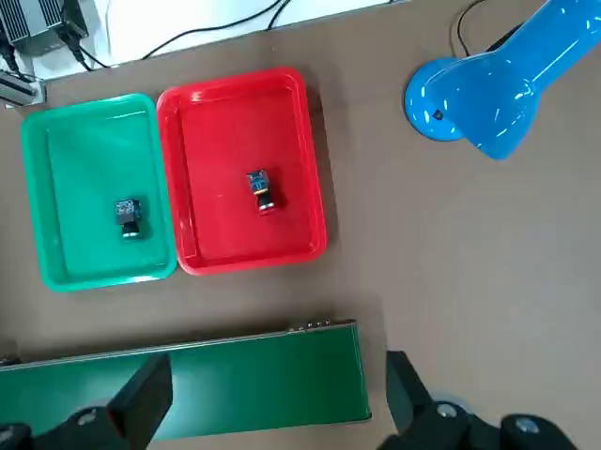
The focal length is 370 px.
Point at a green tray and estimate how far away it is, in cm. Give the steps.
Location: (90, 154)
Endpoints: (85, 103), (110, 284)
Size in the image = √((110 - 85)² + (284 - 103)²) = 183 px
Real size ≈ 32.7 cm
Depth = focal length × real size / size in the image = 370 × 32.7 / 183 = 66.1 cm
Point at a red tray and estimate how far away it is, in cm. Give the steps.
Location: (232, 127)
Endpoints: (228, 78), (255, 267)
Size in the image = √((255 - 228)² + (267 - 78)²) = 191 px
Real size ≈ 32.8 cm
Depth = focal length × real size / size in the image = 370 × 32.8 / 191 = 63.5 cm
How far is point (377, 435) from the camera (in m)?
0.640
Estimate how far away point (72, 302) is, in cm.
68.7
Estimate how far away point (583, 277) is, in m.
0.604
